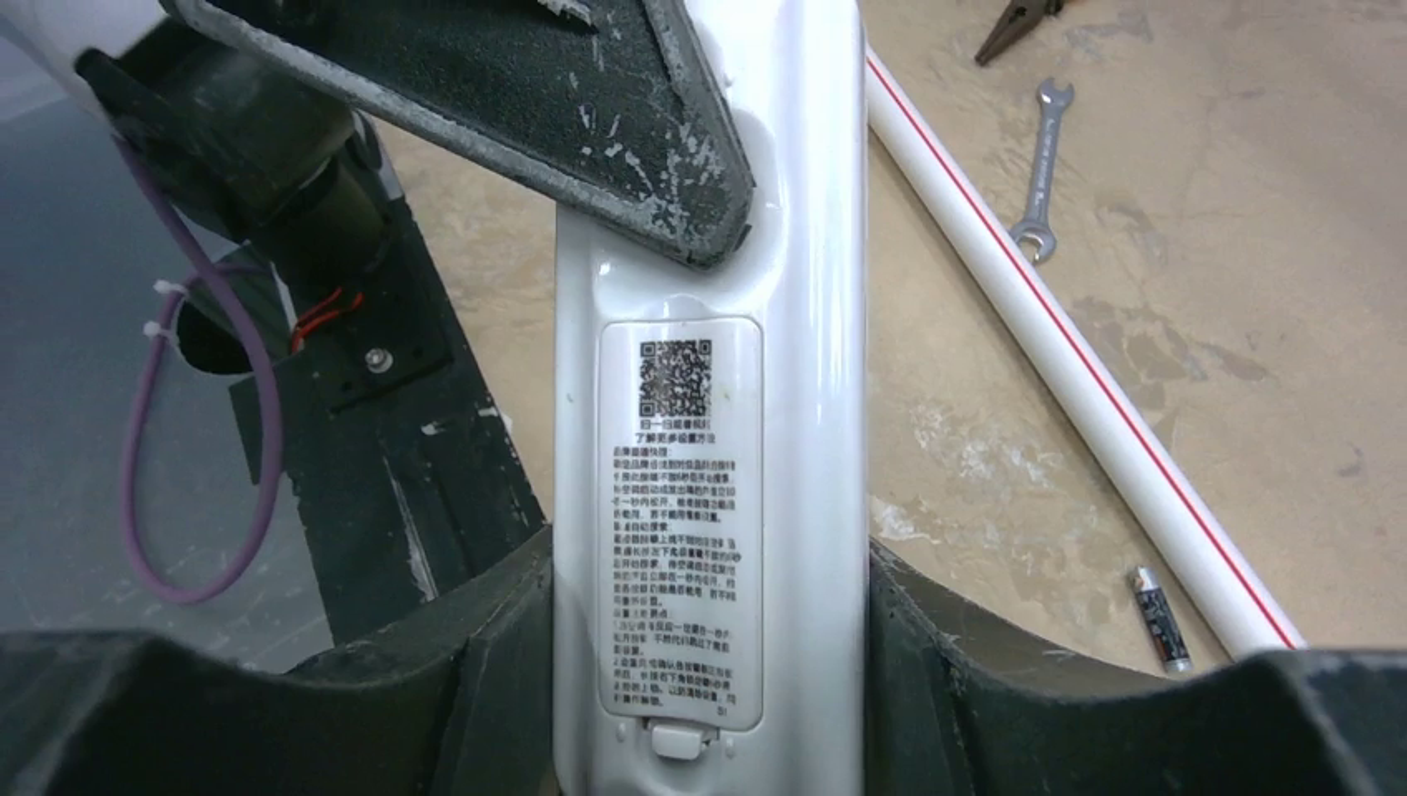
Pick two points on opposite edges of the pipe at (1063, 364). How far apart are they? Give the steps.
Physical size: about 2.5 cm
Opposite edges: (1042, 380), (1089, 346)
Size in the image = sqrt((1089 - 1042)^2 + (380 - 346)^2) = 58 px
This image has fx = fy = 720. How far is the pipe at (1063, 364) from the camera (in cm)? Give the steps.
Distance = focal length * physical size / size in the image = 720 * 2.5 / 58 = 31.0 cm
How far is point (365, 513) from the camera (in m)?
0.352
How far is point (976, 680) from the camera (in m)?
0.067
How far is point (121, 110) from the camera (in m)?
0.287
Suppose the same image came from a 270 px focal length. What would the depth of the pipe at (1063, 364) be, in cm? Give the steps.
Distance = focal length * physical size / size in the image = 270 * 2.5 / 58 = 11.6 cm
